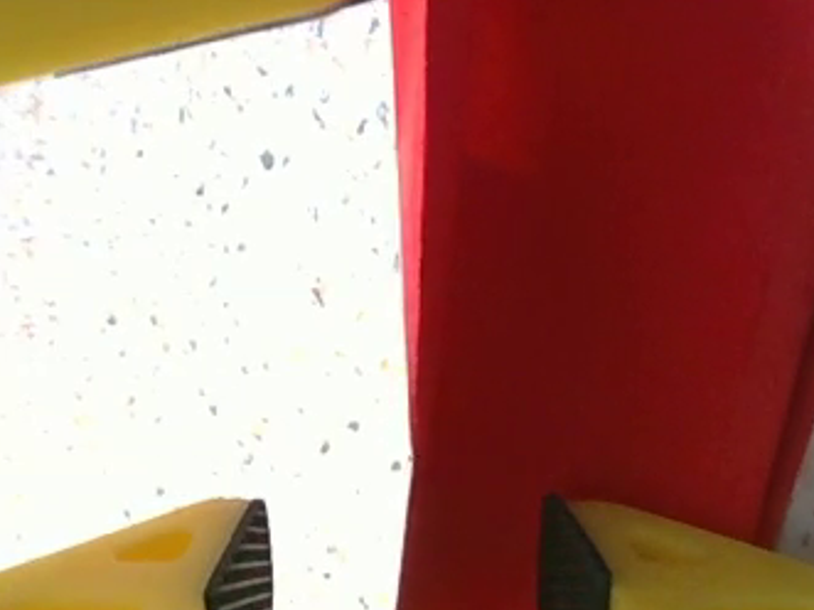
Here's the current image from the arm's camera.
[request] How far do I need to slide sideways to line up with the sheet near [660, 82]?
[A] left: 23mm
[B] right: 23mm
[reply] [B] right: 23mm
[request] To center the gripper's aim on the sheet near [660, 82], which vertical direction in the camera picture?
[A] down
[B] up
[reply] [B] up
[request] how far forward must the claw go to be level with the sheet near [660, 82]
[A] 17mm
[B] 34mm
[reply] [A] 17mm
